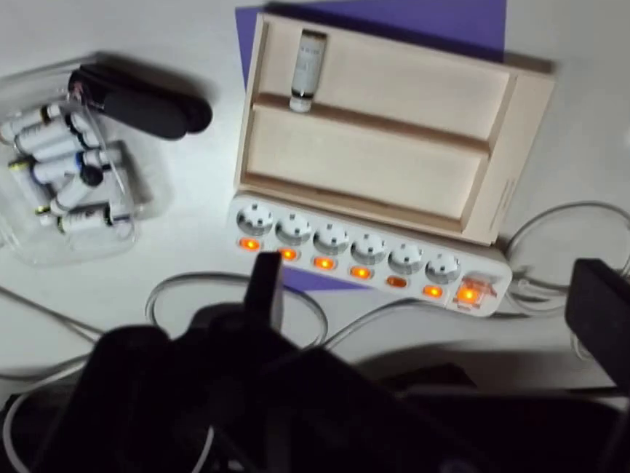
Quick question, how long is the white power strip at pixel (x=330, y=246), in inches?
12.3 inches.
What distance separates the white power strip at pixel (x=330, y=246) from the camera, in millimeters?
590 millimeters.
